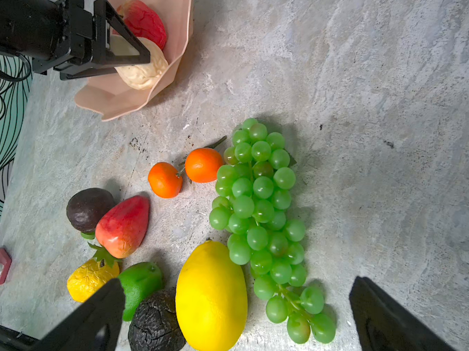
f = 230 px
The way the lemon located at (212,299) must go, vertically in the frame, to land at the avocado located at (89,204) is up.
The gripper is, relative to the red apple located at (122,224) in this image, on the right.
To reach the lemon, the avocado would have to move horizontally in the image, toward the right.
